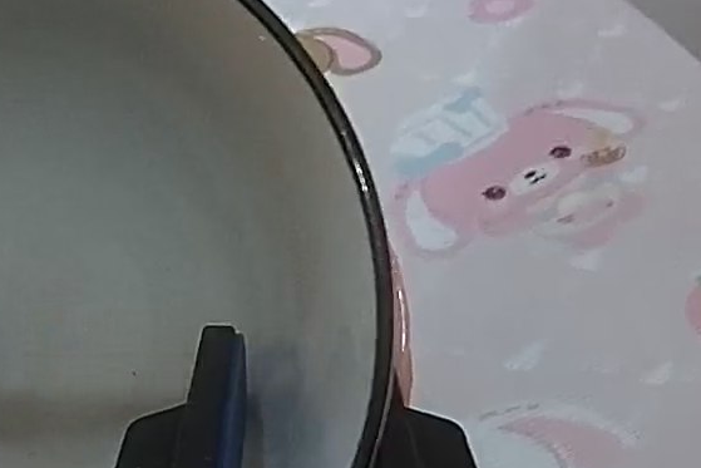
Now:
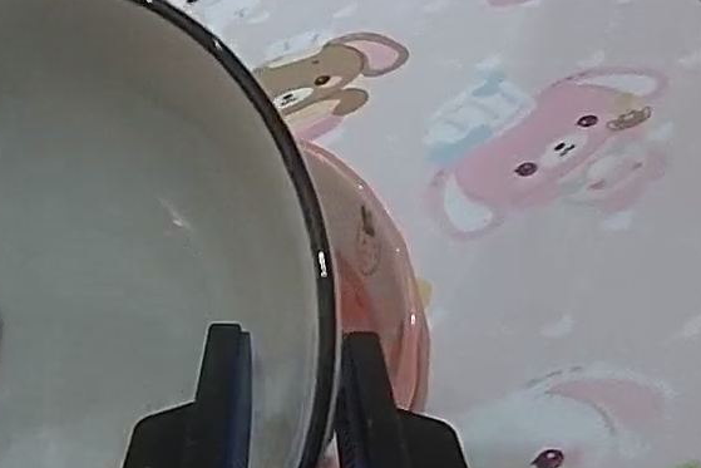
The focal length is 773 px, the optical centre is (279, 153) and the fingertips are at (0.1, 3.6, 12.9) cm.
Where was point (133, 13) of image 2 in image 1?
out of view
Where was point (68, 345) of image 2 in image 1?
[29, 330]
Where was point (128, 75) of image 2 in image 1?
[124, 28]
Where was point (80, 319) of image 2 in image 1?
[43, 312]
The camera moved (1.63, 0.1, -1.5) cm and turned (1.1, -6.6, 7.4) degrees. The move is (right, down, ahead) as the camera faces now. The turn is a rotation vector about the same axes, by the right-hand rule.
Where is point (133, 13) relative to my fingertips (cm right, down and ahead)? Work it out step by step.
In image 1: out of view, so can't triangulate
Estimated depth ≈ 12.0 cm
Right of the camera = (x − centre x) × depth ÷ focal length = (133 − 279) × 12.0 ÷ 773 = -2.3 cm
Down from the camera = (y − centre y) × depth ÷ focal length = (13 − 153) × 12.0 ÷ 773 = -2.2 cm
From the fingertips = (right, down, depth) − fingertips = (-2.3, -2.2, 12.0) − (0.1, 3.6, 12.9) = (-2.4, -5.8, -0.9) cm
Between the fingers? no
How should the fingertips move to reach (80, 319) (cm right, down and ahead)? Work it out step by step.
In image 1: (43, 312)
Lens distortion: small
Without the rotation = (43, 312) rotated by (-1.1, 6.6, -7.4) degrees = (159, 346)
Parallax in x = 159 − 80 = 79 px
Pixels from centre = 159 − 279 = -120 px
Depth = (focal length × move right − pixels from centre × move ahead) ÷ parallax = (773 × 1.63 − (-120) × (-1.5)) ÷ 79 = (1259.99 − 180) ÷ 79 = 1079.99 ÷ 79 = 13.7 cm
Right of the camera ≈ -3.7 cm
Down from the camera ≈ 3.1 cm
From the fingertips = (right, down, depth) − fingertips = (-3.7, 3.1, 13.7) − (0.1, 3.6, 12.9) = (-3.8, -0.5, 0.8) cm
Between the fingers? maybe
